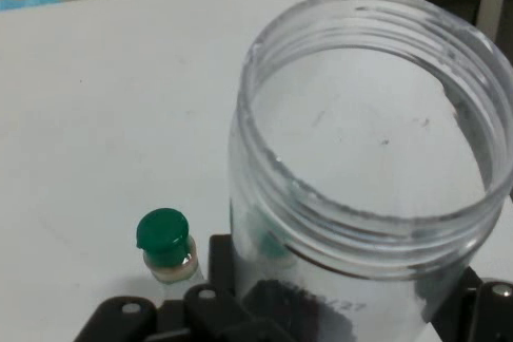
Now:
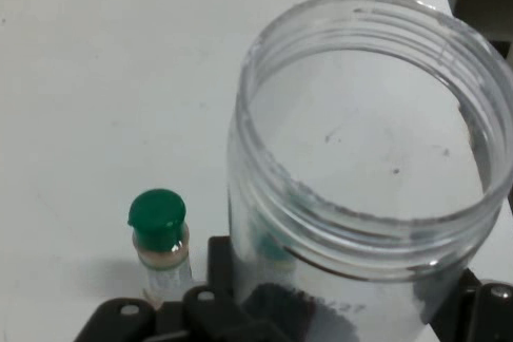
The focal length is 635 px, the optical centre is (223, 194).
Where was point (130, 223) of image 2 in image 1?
[138, 245]
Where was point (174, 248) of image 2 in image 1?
[184, 261]
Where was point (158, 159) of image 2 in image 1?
[156, 174]
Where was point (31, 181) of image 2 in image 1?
[39, 214]
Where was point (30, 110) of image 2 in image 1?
[26, 145]
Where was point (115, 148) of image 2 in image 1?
[113, 169]
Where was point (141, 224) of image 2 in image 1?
[149, 244]
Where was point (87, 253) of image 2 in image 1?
[104, 275]
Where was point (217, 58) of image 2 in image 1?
[196, 65]
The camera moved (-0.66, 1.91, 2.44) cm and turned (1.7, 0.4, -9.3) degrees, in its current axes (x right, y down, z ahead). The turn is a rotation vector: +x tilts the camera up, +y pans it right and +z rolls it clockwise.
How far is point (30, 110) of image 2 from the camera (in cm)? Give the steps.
Same point in image 1: (26, 145)
Lens distortion: small
Without the rotation = (26, 145) rotated by (-1.7, -0.4, 9.3) degrees = (31, 132)
Parallax in y = 132 - 110 = 22 px
Pixels from centre = 132 - 194 = -62 px
Depth = (focal length · move down - pixels from centre · move ahead) / parallax = (635 · 1.91 - (-62) · 2.44) / 22 = (1212.85 - (-151.28)) / 22 = 1364.13 / 22 = 62.0 cm
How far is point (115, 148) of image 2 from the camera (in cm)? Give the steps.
Same point in image 1: (113, 169)
Lens distortion: small
Without the rotation = (113, 169) rotated by (-1.7, -0.4, 9.3) degrees = (113, 170)
Parallax in y = 170 - 148 = 22 px
Pixels from centre = 170 - 194 = -24 px
Depth = (focal length · move down - pixels from centre · move ahead) / parallax = (635 · 1.91 - (-24) · 2.44) / 22 = (1212.85 - (-58.56)) / 22 = 1271.41 / 22 = 57.8 cm
